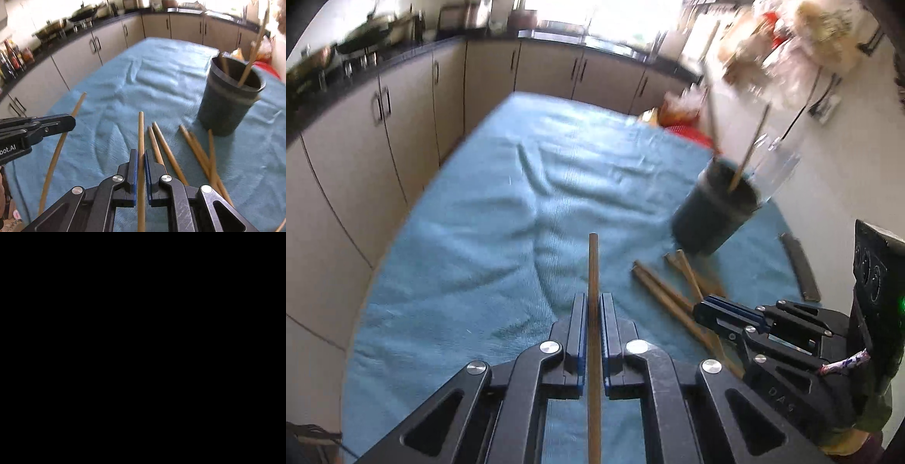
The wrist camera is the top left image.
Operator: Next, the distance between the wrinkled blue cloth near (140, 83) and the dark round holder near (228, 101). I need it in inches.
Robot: The distance is about 7.6 inches.
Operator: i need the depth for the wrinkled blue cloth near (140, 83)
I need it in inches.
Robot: The wrinkled blue cloth near (140, 83) sits about 11.0 inches away.
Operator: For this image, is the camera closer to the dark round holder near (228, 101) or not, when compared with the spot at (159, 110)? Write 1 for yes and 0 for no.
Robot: 1
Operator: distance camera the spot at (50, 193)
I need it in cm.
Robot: Estimated at 13.9 centimeters.
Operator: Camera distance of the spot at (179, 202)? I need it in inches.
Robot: The depth is 2.3 inches.
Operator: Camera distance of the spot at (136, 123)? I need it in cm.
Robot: That's 21.3 centimeters.
